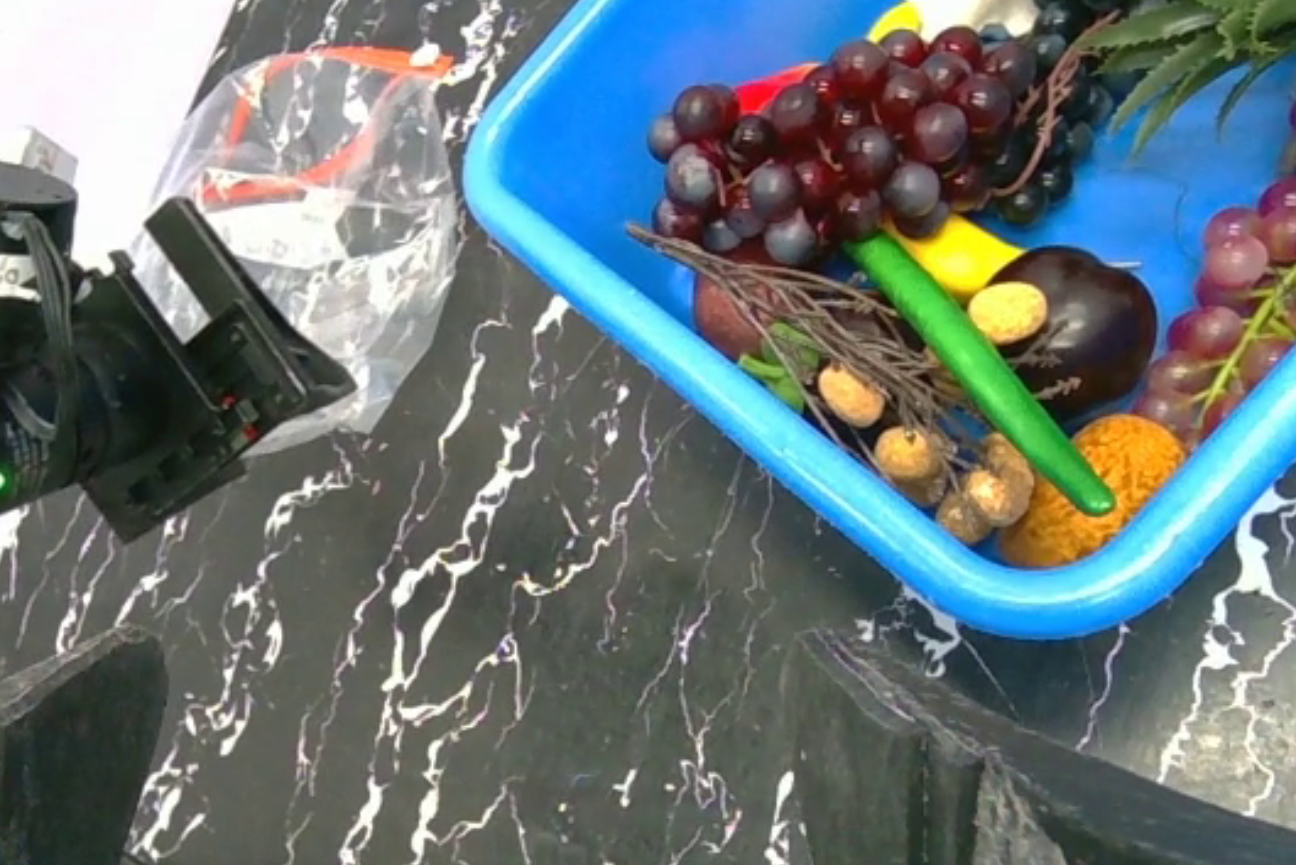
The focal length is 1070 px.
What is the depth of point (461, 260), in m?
0.591
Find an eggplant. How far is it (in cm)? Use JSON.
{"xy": [1093, 346], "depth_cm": 35.1}
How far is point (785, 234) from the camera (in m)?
0.395
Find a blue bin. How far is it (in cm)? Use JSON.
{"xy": [719, 3], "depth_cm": 44.3}
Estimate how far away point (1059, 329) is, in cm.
35.1
